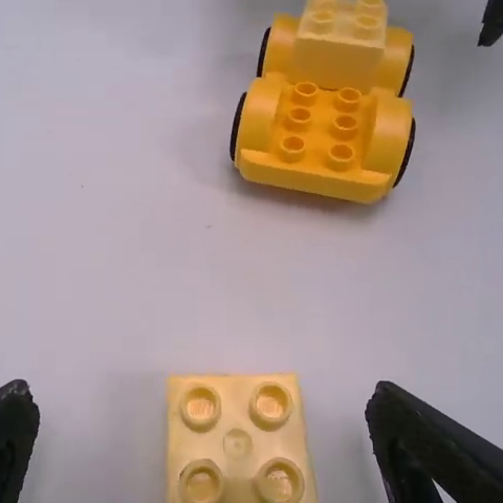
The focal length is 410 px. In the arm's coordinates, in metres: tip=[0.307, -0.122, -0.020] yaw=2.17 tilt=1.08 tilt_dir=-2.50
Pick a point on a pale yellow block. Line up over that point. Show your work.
Pale yellow block: at (238, 445)
Where the gripper would land: (200, 403)
Error right in the picture ≈ 0.008 m
Error up in the picture ≈ -0.009 m
Picture right, in the arm's axes = (cos(yaw), sin(yaw)) = (cos(2.17), sin(2.17)) = (-0.564, 0.826)
Picture up, in the arm's axes = (-sin(yaw), cos(yaw)) = (-0.826, -0.564)
Move = error right * picture right + error up * picture up = 0.008 * (-0.564, 0.826) + (-0.009) * (-0.826, -0.564) = (0.003, 0.012) m
Target = tip + move = (0.307, -0.122) + (0.003, 0.012) = (0.310, -0.110) m
Length of the move = sqrt(0.003^2 + 0.012^2) = 0.012 m
Lined up before the move (within 0.02 m)? 0.012 < 0.02, so yes
